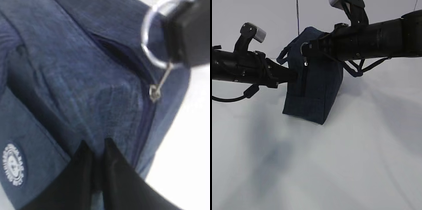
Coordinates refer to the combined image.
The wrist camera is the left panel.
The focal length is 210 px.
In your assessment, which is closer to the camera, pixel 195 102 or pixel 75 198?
pixel 75 198

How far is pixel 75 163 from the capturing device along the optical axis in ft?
0.296

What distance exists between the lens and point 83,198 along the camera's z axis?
0.068 m

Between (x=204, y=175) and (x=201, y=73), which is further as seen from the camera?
(x=201, y=73)

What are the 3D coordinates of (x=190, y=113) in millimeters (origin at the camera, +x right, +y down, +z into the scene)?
(131, 13, 342)

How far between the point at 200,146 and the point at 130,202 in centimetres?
27.0

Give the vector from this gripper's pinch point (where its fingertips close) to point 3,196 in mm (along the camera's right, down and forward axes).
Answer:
(-99, 61, 95)

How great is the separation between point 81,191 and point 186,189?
22.5 cm

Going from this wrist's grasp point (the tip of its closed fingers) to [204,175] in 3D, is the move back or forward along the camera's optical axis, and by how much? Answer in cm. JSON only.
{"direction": "forward", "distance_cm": 15.6}

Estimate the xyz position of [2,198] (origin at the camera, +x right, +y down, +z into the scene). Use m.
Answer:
(-0.103, 0.093, 0.215)

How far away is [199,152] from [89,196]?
0.266 metres

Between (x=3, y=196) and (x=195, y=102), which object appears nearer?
(x=3, y=196)

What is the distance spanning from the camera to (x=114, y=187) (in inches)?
2.94

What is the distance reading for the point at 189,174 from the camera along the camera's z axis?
27.4cm

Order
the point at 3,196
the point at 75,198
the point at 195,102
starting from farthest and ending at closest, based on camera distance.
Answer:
1. the point at 195,102
2. the point at 3,196
3. the point at 75,198

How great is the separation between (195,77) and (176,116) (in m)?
0.115

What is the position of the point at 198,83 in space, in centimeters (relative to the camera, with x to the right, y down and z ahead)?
(16.6, -3.8, 39.4)

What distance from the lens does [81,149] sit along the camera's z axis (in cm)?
10.5

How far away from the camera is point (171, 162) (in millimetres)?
279

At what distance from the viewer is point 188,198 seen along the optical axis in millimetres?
254

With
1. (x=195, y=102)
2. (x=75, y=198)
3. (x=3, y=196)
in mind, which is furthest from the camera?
(x=195, y=102)

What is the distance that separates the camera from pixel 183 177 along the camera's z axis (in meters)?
0.269

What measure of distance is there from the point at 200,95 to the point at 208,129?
0.069 metres

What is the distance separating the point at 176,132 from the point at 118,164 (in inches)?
9.54

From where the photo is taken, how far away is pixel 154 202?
0.216 feet

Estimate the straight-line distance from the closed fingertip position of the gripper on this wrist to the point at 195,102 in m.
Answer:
0.284

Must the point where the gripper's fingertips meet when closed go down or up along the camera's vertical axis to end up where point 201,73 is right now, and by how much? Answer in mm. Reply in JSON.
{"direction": "up", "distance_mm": 91}
